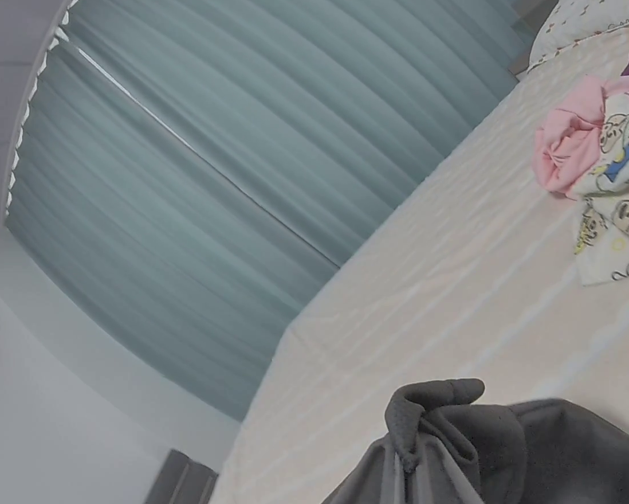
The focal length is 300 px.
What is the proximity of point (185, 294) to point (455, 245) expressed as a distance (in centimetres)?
182.5

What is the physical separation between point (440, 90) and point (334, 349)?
4.233 feet

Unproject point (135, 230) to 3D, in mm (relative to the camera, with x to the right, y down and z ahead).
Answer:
(-1130, -151, 1819)

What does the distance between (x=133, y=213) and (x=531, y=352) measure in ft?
6.829

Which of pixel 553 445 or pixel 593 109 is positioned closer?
pixel 553 445

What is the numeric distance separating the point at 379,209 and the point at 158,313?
1.630 metres

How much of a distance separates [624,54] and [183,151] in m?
1.825

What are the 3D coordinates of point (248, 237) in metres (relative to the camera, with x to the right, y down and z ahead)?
(-0.366, -0.081, 1.700)

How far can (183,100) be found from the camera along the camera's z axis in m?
1.509

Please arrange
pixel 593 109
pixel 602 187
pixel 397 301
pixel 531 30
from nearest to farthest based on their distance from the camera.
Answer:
pixel 602 187, pixel 593 109, pixel 397 301, pixel 531 30

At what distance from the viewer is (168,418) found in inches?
79.33

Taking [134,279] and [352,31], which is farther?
[134,279]

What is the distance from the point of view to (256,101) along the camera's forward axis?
1.446 m

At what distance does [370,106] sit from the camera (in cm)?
135.1

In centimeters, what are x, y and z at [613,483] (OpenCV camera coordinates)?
(13.6, 11.2, 6.8)

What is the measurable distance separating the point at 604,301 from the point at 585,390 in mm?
76

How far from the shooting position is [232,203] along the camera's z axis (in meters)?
1.653

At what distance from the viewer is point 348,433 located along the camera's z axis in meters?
0.361

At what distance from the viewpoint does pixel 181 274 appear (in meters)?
1.866

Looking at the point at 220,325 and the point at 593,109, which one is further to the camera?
the point at 220,325

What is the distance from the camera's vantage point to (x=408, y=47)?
1.225m

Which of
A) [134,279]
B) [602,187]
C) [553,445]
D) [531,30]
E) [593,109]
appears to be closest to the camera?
[553,445]

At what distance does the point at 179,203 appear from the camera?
1.711 meters
